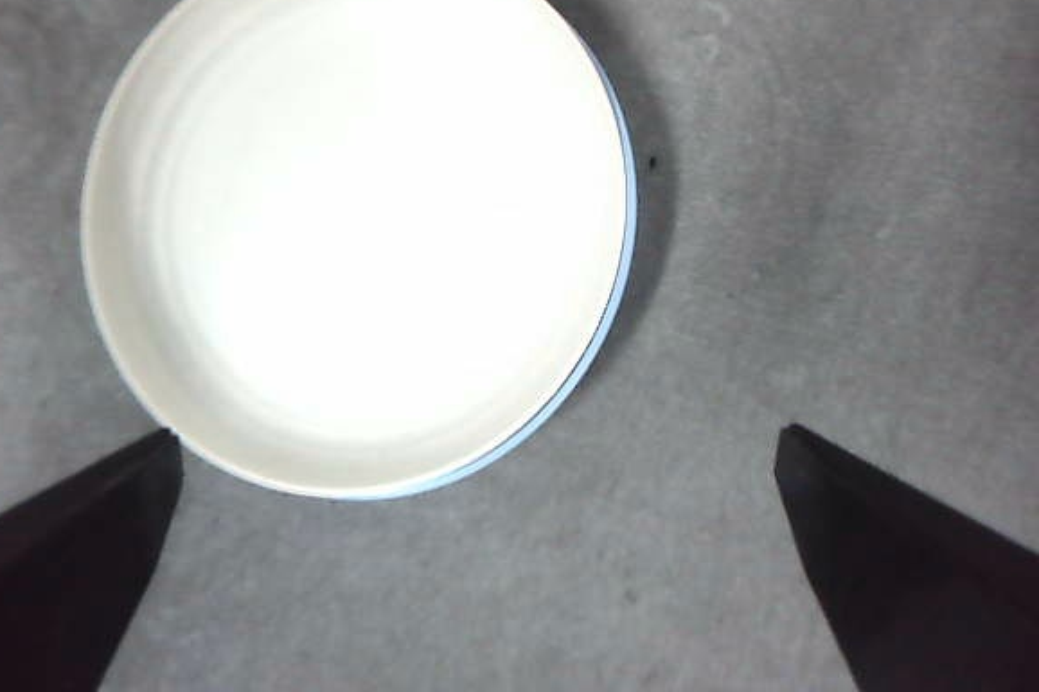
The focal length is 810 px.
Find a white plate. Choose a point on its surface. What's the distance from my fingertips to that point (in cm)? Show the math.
Where the fingertips would meet: pixel (484, 452), depth: about 12.3 cm
White plate: pixel (358, 211), depth: about 31.8 cm
Forward = object depth - fingertip depth = 31.8 - 12.3 = 19.5 cm
Right of the fingertips: about -4.8 cm
Down from the fingertips: about -4.8 cm
Total distance = sqrt(forward^2 + right^2 + down^2) = sqrt(19.5^2 + (-4.8)^2 + (-4.8)^2) = 20.6 cm
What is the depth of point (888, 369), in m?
0.259
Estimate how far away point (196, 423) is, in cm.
30.2
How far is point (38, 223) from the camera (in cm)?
36.6
